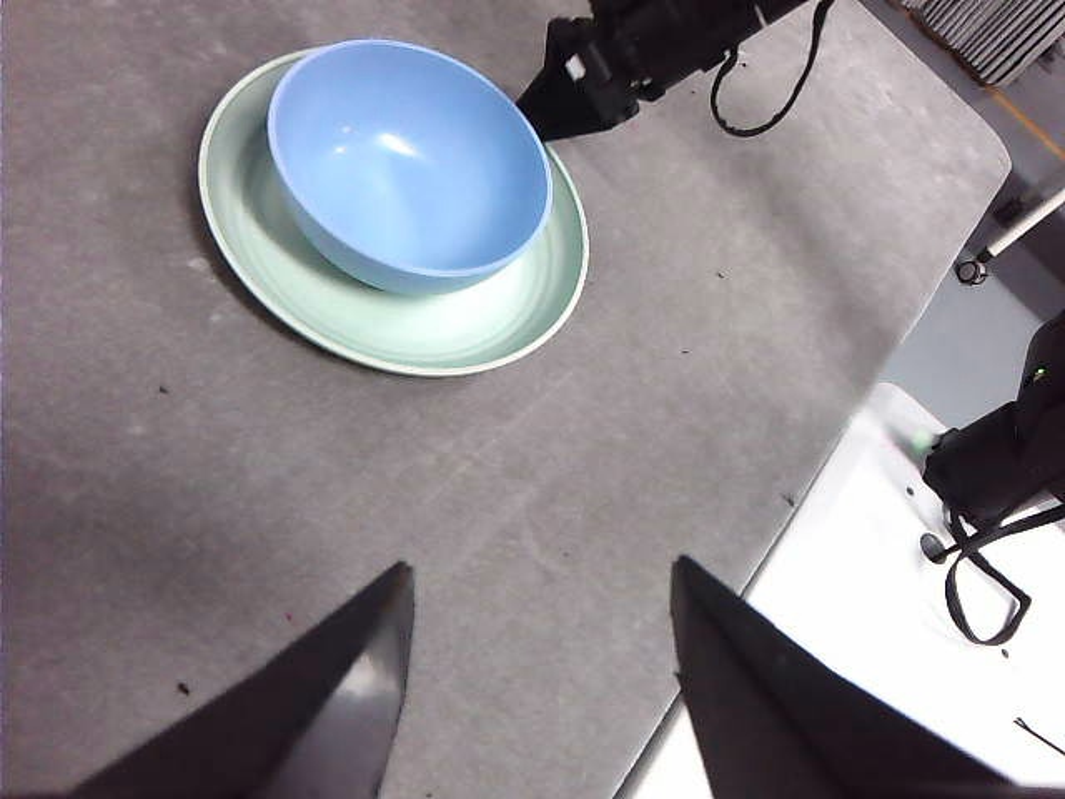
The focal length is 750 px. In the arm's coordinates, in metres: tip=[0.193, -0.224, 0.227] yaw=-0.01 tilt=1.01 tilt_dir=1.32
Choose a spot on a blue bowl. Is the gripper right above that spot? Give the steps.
Blue bowl: at (410, 157)
Spot straight below the gripper: (353, 781)
Offset right in the picture ≈ -0.018 m, after correcting for the viewing angle (in raw pixels, the point is right of the landing spot)
Offset up in the picture ≈ 0.322 m
Picture right, in the arm's axes = (cos(yaw), sin(yaw)) = (cos(-0.01), sin(-0.01)) = (1.000, -0.010)
Picture up, in the arm's axes = (-sin(yaw), cos(yaw)) = (0.010, 1.000)
Move = offset right · picture right + offset up · picture up = -0.018 · (1.000, -0.010) + 0.322 · (0.010, 1.000) = (-0.015, 0.322) m
New position = tip + move = (0.193, -0.224) + (-0.015, 0.322) = (0.178, 0.098) m
Distance to move = √((-0.015)² + 0.322²) = 0.322 m
Lined up (within 0.02 m)? 0.322 ≥ 0.02, so no
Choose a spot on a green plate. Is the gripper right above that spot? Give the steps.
Green plate: at (416, 335)
Spot straight below the gripper: (353, 781)
Offset right in the picture ≈ 0.000 m
Offset up in the picture ≈ 0.201 m
Picture right, in the arm's axes = (cos(yaw), sin(yaw)) = (cos(-0.01), sin(-0.01)) = (1.000, -0.010)
Picture up, in the arm's axes = (-sin(yaw), cos(yaw)) = (0.010, 1.000)
Move = offset right · picture right + offset up · picture up = 0.000 · (1.000, -0.010) + 0.201 · (0.010, 1.000) = (0.002, 0.201) m
New position = tip + move = (0.193, -0.224) + (0.002, 0.201) = (0.195, -0.023) m
Distance to move = √(0.002² + 0.201²) = 0.201 m
Lined up (within 0.02 m)? 0.201 ≥ 0.02, so no
